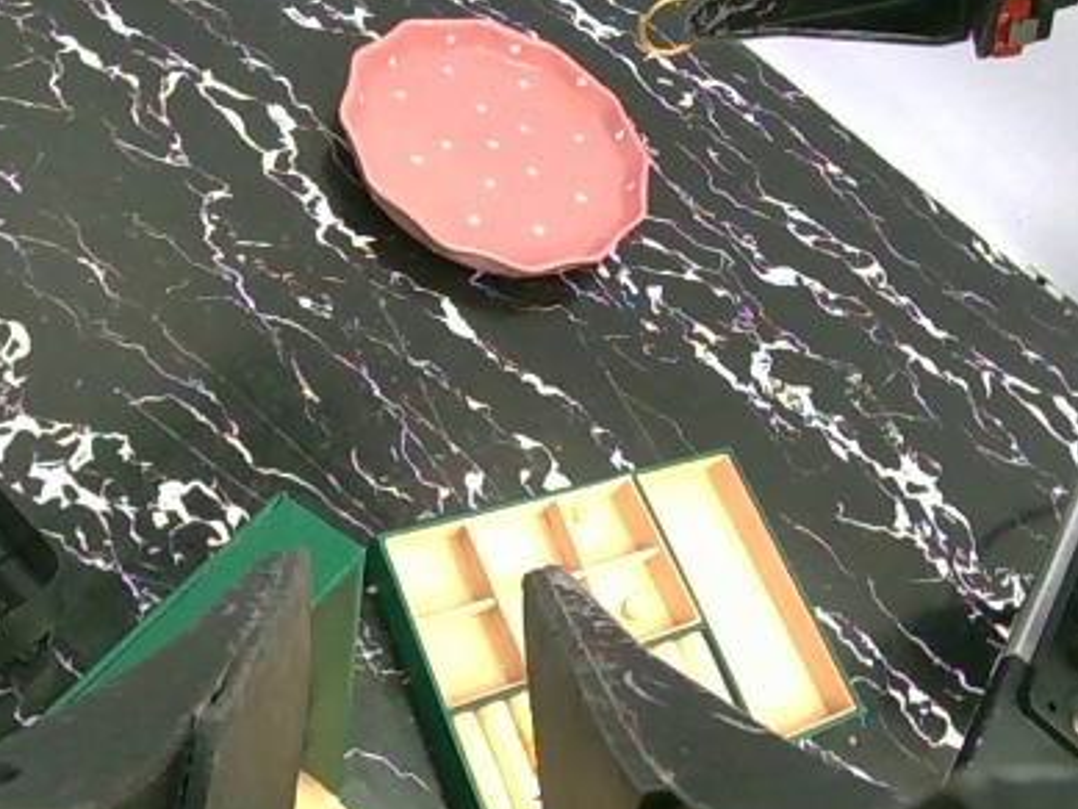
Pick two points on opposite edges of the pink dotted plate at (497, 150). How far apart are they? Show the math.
True size ~ 19.4 cm
Edge pixels: (375, 42), (610, 254)
Size in the image = sqrt((610 - 375)**2 + (254 - 42)**2) = 316 px
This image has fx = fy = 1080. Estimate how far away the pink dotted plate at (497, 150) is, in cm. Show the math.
Distance = focal length * true size / size in the image = 1080 * 19.4 / 316 = 66.3 cm
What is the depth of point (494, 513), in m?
0.528
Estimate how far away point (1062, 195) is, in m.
0.813
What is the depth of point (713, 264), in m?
0.690
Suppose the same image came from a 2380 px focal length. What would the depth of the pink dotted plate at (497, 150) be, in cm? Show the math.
Distance = focal length * true size / size in the image = 2380 * 19.4 / 316 = 146.1 cm
